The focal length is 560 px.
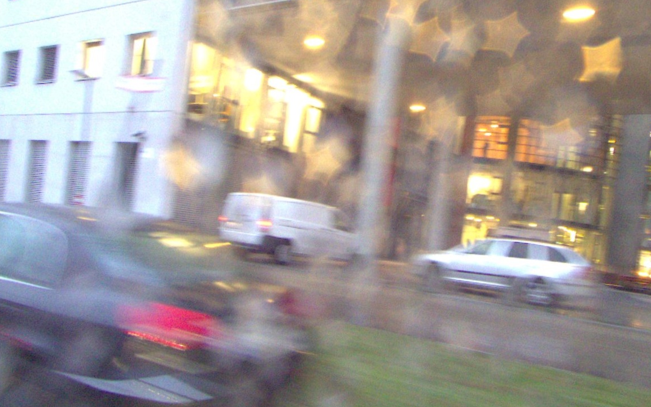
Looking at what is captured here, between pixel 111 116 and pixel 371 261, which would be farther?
pixel 111 116

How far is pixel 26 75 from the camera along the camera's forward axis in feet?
74.0

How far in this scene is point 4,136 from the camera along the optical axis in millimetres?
23124

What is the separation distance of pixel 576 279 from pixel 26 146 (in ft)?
66.2

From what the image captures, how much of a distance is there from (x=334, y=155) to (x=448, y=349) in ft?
68.3

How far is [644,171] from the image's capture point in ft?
131

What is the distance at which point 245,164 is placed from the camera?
71.3ft

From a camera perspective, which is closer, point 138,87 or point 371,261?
point 138,87

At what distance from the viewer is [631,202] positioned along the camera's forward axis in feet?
132

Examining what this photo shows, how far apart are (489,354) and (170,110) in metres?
13.9

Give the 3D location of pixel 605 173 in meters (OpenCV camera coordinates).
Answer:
(20.62, -2.11, 40.91)

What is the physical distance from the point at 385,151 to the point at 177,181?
779 cm

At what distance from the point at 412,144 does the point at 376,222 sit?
65.9ft

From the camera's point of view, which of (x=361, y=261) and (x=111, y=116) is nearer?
(x=361, y=261)

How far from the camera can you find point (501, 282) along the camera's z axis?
12.9 m

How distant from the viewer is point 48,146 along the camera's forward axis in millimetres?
21157

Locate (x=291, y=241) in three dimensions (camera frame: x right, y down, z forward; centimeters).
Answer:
(-96, 105, 1613)

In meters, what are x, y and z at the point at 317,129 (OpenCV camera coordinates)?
(-0.37, -3.25, 25.96)

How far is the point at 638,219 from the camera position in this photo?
39717 millimetres

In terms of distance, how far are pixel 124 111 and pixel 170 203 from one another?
3678mm

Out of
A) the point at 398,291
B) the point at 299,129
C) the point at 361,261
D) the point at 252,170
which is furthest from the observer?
the point at 299,129

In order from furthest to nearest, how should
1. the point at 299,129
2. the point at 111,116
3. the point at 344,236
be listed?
the point at 299,129 → the point at 111,116 → the point at 344,236

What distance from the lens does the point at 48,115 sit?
21431 mm
